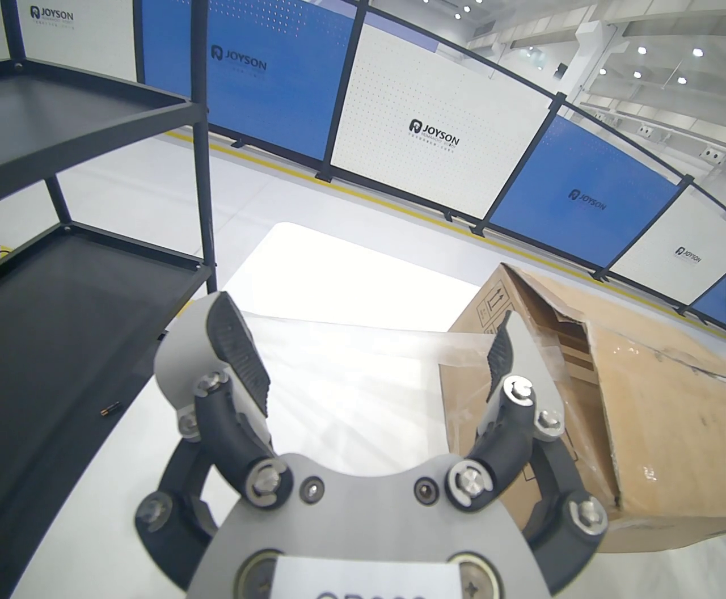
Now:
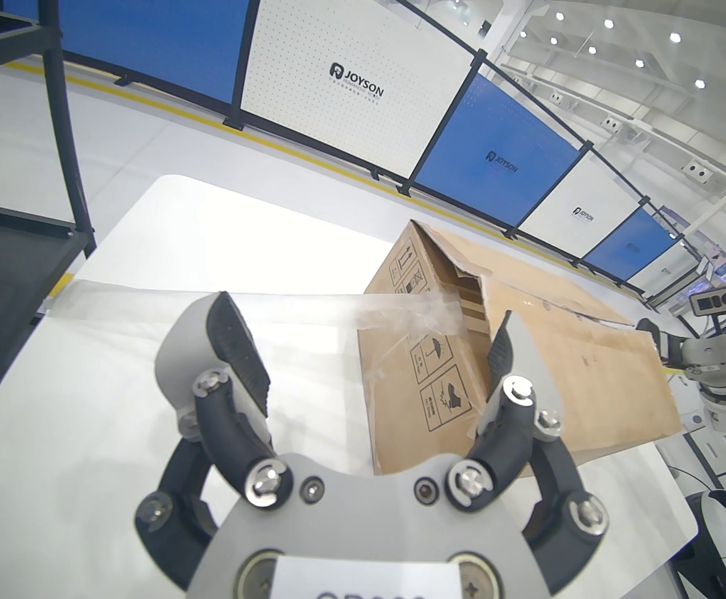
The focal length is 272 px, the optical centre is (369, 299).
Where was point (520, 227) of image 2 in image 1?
[612, 268]
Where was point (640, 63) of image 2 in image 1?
out of view
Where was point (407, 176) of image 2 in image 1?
[481, 217]
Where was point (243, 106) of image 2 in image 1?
[332, 162]
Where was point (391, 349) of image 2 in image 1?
[479, 390]
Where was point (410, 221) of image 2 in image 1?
[501, 264]
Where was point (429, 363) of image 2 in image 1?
hidden
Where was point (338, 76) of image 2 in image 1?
[416, 130]
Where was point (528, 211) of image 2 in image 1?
[620, 251]
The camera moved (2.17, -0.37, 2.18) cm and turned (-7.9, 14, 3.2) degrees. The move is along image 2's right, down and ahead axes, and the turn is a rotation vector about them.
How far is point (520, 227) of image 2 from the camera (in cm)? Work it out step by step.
In image 1: (612, 268)
Lens distortion: too large to triangulate
Depth by eye ≈ 305.4 cm
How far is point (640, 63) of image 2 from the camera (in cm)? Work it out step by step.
In image 1: out of view, so can't triangulate
Depth by eye ≈ 324.4 cm
